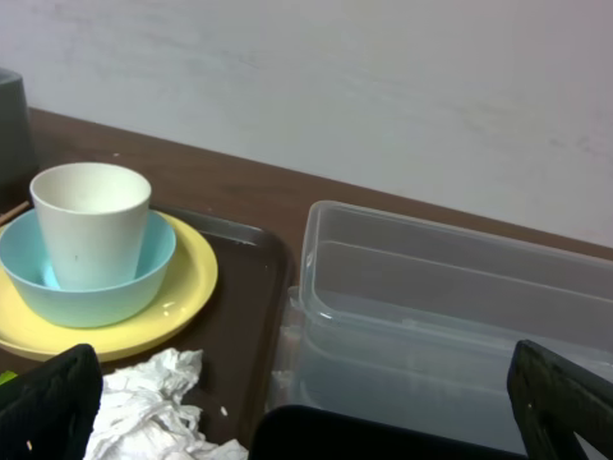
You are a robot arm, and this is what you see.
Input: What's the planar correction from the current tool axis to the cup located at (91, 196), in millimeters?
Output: 152 millimetres left, 33 millimetres down
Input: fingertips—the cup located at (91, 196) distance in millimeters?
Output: 263 millimetres
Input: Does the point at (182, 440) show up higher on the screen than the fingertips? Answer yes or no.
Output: No
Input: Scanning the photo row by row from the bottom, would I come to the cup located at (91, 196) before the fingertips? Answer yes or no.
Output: No
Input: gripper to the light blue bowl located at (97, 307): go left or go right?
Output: Left
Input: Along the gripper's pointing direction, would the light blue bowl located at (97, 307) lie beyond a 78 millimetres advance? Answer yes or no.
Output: Yes
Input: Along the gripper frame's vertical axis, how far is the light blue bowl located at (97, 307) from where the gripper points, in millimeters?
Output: 91 millimetres down
